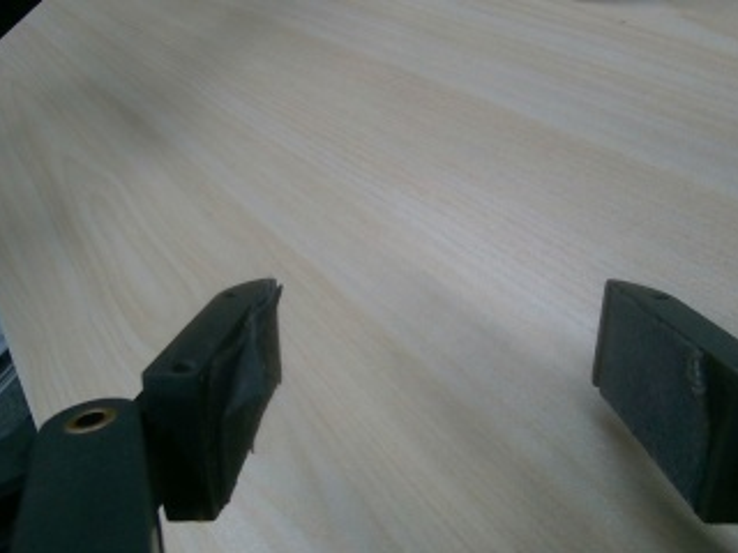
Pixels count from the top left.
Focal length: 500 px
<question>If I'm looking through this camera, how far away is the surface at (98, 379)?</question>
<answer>18.6 cm</answer>
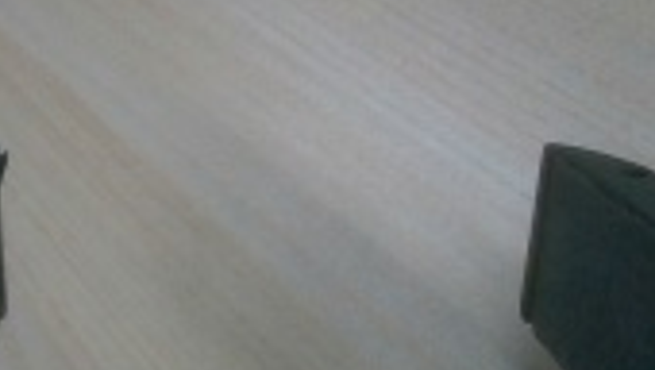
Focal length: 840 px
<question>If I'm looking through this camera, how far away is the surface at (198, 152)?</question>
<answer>14.6 cm</answer>
